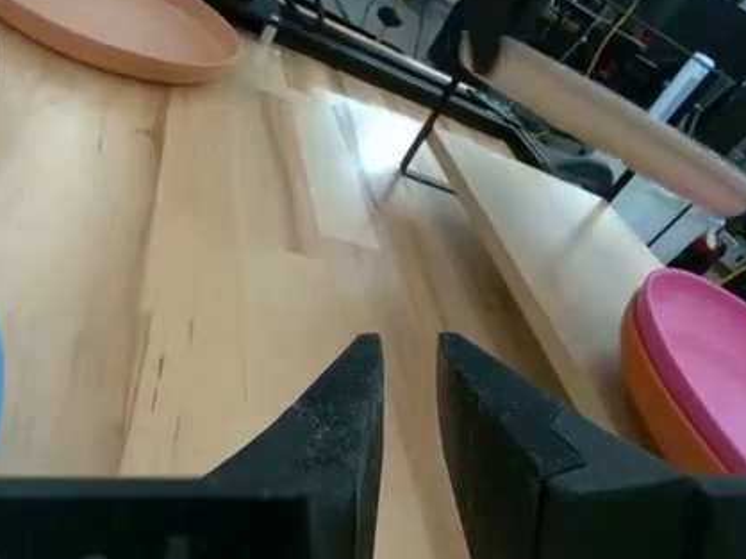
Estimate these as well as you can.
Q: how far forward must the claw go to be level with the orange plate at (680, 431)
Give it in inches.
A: 2.9 inches
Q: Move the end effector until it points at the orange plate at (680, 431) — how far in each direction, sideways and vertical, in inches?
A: right 4.0 inches, then down 2.9 inches
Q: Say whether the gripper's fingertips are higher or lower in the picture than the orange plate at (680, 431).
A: higher
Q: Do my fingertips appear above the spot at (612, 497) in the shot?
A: yes
